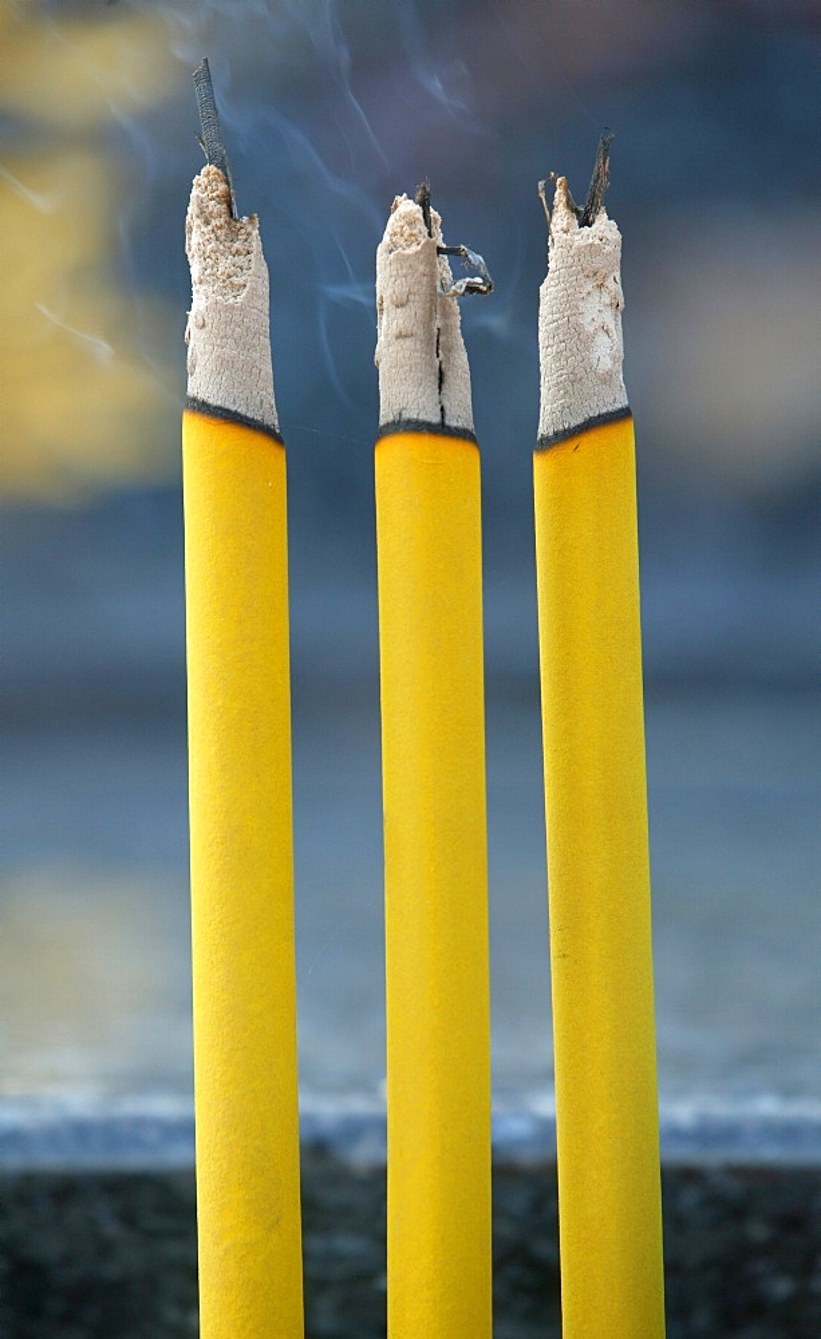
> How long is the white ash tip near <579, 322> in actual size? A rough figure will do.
2 centimetres
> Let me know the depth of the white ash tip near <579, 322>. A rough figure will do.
18 centimetres
